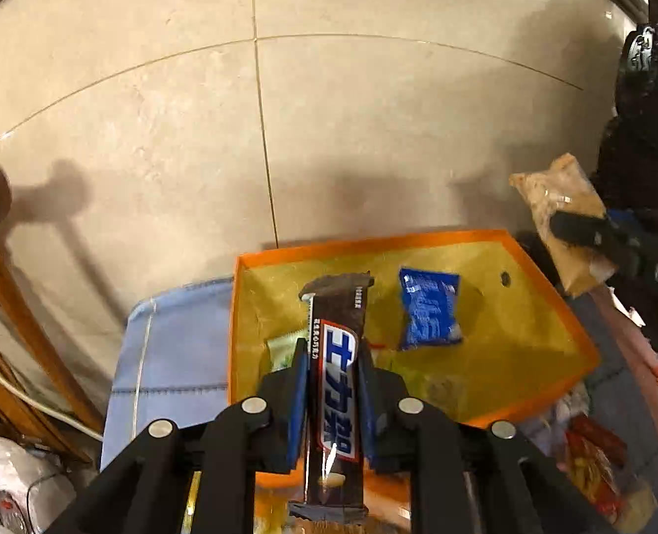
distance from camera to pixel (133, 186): 32.8 centimetres
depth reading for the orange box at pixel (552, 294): 28.6 centimetres
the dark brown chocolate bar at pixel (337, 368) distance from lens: 10.3 centimetres
